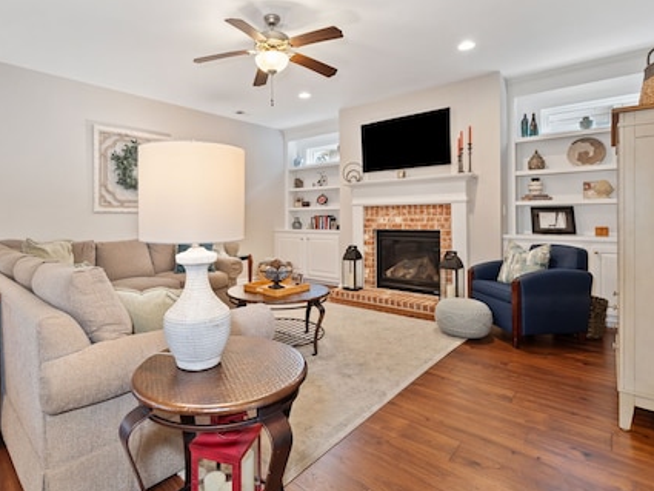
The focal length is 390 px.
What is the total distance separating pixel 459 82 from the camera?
4.50 meters

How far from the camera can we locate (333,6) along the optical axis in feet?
8.83

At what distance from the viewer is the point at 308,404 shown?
7.63ft

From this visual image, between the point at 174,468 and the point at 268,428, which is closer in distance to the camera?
the point at 268,428

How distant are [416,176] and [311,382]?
3.22 metres

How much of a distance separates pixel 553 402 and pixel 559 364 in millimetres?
693

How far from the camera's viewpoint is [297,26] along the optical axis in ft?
9.67

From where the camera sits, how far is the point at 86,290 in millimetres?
1454

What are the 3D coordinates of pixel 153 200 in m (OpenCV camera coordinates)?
(-0.55, -0.14, 1.17)

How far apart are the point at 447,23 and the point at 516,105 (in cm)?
186

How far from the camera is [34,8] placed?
2481 mm

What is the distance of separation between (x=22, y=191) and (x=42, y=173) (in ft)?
0.88

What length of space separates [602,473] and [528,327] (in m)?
1.60

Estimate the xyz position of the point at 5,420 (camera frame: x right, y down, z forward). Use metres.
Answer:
(-1.48, 0.80, 1.73)

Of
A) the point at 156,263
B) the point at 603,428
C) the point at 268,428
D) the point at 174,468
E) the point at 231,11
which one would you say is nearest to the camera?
the point at 268,428

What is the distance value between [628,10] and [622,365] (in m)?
2.61

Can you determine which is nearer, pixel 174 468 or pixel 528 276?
pixel 174 468

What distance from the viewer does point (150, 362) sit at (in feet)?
4.24

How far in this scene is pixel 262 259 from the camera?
20.9ft

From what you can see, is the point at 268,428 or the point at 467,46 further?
the point at 467,46

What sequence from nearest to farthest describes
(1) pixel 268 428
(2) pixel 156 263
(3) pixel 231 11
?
(1) pixel 268 428 → (3) pixel 231 11 → (2) pixel 156 263

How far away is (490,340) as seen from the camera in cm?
357

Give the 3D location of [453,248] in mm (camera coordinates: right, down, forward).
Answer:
(1415, 8, 4692)
